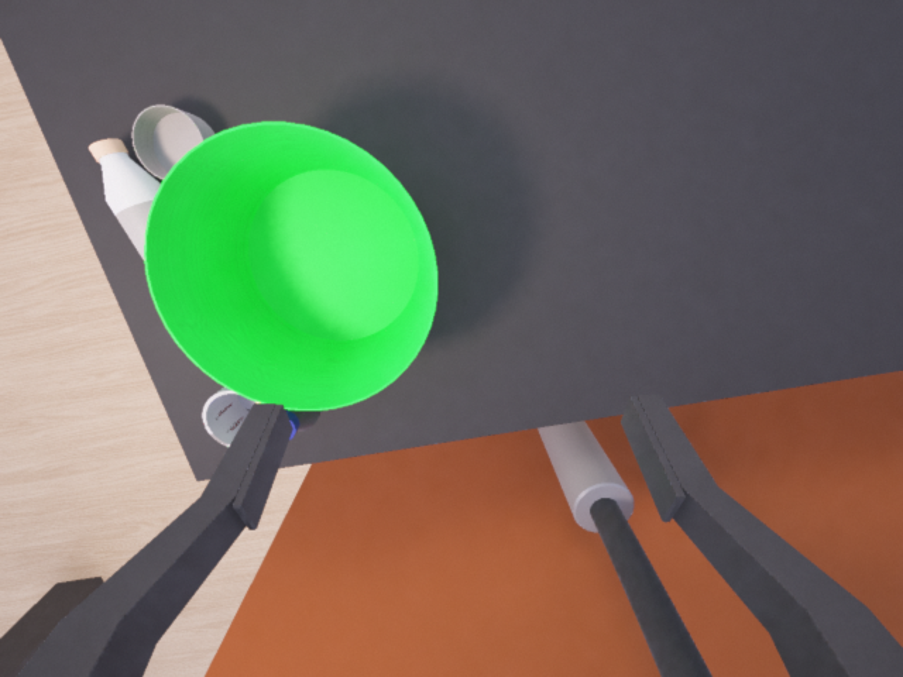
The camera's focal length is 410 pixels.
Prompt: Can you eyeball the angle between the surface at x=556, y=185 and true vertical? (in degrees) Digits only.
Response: 90

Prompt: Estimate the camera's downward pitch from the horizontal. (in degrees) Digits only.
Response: 71

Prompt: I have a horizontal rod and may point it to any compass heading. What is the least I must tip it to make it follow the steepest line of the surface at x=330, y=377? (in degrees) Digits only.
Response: 81

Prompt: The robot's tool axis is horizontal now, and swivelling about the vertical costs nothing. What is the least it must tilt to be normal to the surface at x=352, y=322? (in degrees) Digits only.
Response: 90

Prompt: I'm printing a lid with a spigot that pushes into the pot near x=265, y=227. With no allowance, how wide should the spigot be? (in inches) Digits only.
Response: 10

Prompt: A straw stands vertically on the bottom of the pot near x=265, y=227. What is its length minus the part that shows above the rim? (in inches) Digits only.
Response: 5

